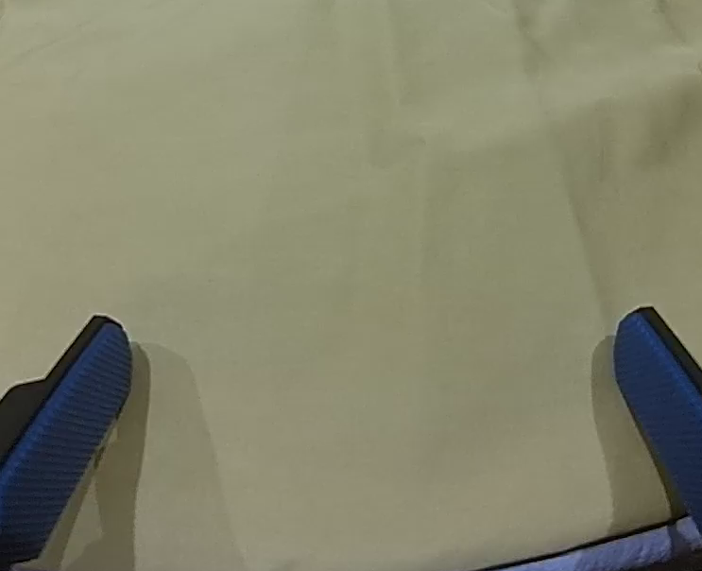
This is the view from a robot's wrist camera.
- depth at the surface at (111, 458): 11 cm
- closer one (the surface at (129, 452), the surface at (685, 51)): The surface at (129, 452)
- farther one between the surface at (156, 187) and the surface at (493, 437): The surface at (156, 187)
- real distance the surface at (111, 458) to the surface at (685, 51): 20 cm
